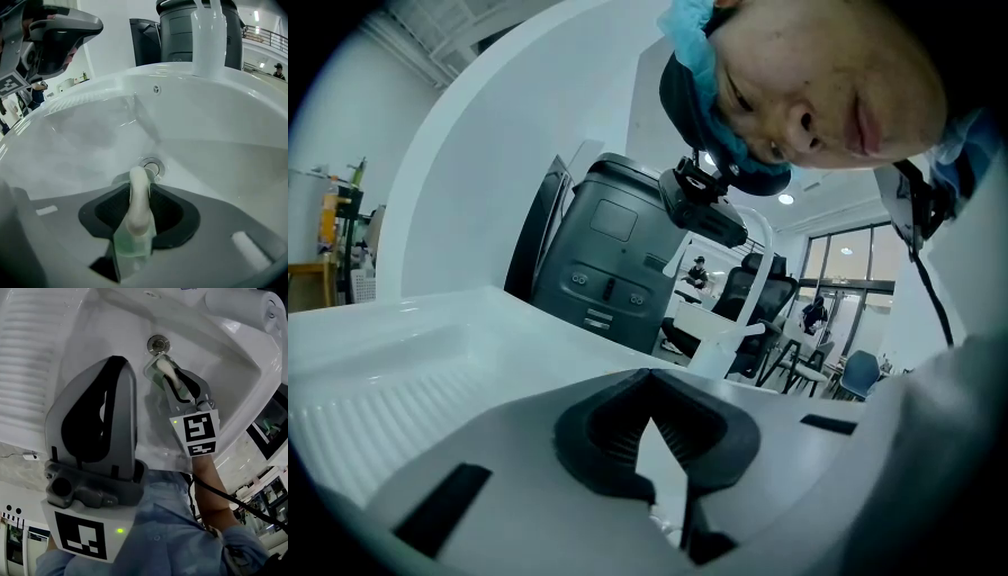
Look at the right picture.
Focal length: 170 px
[INFO] the spot at pixel (582, 272) depth (from camera): 58.6 cm
[INFO] distant one of the dark grey machine located at (615, 271), the spot at pixel (721, 266): the spot at pixel (721, 266)
[INFO] depth to the spot at pixel (503, 324): 23.4 cm
[INFO] farther item, the spot at pixel (696, 308) vs the spot at pixel (568, 262): the spot at pixel (696, 308)
[INFO] the spot at pixel (659, 308) camera range: 69.5 cm
[INFO] the spot at pixel (628, 309) camera range: 64.0 cm
